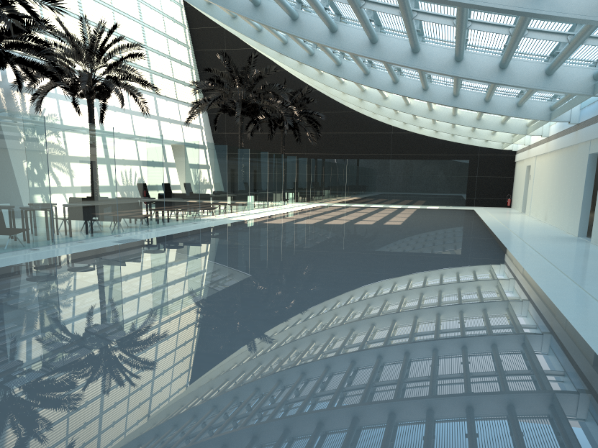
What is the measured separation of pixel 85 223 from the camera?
14.9m

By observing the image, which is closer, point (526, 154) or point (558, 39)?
point (558, 39)

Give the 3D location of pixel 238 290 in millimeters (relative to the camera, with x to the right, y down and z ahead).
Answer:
(-846, 917, 8764)

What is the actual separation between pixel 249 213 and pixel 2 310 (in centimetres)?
2043

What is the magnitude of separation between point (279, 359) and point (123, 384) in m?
1.39

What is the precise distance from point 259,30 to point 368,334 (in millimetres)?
17219

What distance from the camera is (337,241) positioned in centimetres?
1617

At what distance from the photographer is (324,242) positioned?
15.7 meters

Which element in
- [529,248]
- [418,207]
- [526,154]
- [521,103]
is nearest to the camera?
[529,248]

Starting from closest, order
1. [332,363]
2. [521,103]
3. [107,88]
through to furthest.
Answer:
[332,363] → [521,103] → [107,88]

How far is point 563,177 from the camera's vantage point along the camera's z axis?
2192 centimetres

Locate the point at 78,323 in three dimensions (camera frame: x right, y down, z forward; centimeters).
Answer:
(-234, 104, 652)

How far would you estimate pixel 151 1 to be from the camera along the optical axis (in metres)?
37.1

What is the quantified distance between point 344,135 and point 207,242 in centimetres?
2621

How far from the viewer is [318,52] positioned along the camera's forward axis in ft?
70.6

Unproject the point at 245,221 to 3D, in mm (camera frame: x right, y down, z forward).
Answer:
(-1957, -85, 23120)

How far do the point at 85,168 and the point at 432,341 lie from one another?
439 inches

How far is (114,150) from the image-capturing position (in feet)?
53.4

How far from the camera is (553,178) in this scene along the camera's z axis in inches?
939

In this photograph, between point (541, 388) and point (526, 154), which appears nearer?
point (541, 388)

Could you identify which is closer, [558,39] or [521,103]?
[558,39]

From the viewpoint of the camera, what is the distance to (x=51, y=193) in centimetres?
1365

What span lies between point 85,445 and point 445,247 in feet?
41.7
